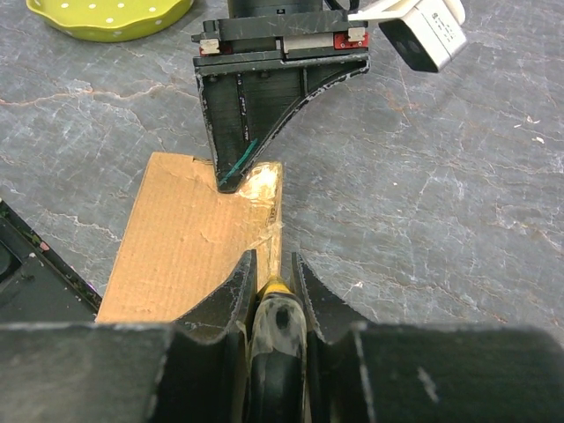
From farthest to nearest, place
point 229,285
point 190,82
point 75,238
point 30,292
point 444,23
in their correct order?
1. point 190,82
2. point 75,238
3. point 30,292
4. point 444,23
5. point 229,285

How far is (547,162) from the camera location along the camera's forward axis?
31.0 cm

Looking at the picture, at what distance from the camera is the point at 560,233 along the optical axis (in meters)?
0.277

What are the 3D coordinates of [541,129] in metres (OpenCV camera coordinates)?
(0.251, -0.079, 0.328)

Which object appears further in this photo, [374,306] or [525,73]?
[525,73]

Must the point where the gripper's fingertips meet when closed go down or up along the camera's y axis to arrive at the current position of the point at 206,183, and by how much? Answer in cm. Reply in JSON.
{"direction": "up", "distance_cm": 4.0}

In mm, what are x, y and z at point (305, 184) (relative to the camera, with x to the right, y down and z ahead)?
(21, -23, 292)

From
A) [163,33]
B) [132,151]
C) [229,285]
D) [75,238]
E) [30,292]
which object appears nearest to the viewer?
[229,285]

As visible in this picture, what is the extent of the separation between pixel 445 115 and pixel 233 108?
230mm

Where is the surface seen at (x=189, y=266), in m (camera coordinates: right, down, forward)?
(-0.054, 0.032, 0.206)

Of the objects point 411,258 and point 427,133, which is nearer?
point 411,258

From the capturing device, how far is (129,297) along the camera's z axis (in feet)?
0.644

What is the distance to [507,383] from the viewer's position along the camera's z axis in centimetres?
3.1

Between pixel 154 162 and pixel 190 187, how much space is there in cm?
3.2

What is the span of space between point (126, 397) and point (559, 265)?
0.325 metres

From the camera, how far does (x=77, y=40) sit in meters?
0.371

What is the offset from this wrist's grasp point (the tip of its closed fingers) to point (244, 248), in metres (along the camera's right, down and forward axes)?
(-0.020, 0.001, 0.066)

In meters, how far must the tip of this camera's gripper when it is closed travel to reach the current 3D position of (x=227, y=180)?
0.096

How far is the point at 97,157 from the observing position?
299 mm

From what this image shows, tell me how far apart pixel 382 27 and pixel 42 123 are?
11.93 inches

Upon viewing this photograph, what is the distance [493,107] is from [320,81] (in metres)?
0.236

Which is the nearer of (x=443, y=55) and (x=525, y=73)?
(x=443, y=55)

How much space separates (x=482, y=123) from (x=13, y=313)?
0.419 m

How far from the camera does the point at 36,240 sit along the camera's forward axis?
0.262m

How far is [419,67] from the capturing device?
222 mm

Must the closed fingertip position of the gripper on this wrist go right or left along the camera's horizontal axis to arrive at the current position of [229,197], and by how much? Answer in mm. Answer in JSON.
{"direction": "left", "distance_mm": 32}

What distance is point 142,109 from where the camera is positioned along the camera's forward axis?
326mm
